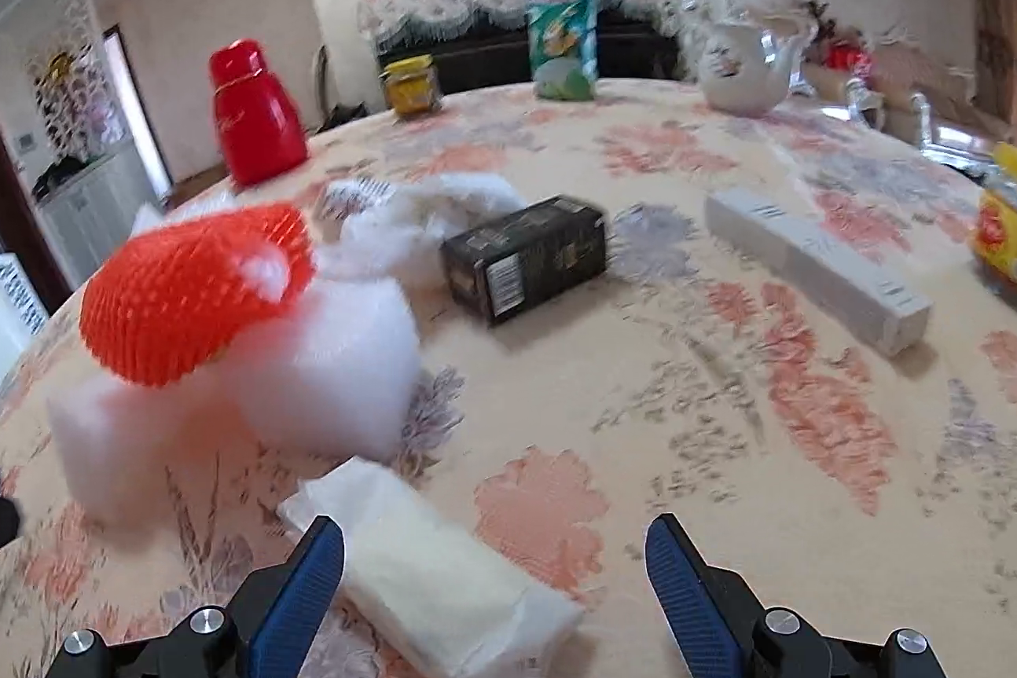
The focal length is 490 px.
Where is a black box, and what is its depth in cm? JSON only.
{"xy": [506, 266], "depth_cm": 22.9}
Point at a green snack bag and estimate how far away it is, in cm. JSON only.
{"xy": [563, 8], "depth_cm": 55.4}
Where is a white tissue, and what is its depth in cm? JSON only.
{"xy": [475, 624], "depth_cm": 11.5}
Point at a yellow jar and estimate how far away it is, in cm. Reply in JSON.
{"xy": [410, 82], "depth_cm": 67.4}
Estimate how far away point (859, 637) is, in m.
0.106
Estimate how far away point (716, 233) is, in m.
0.288
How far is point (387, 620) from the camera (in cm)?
12.1
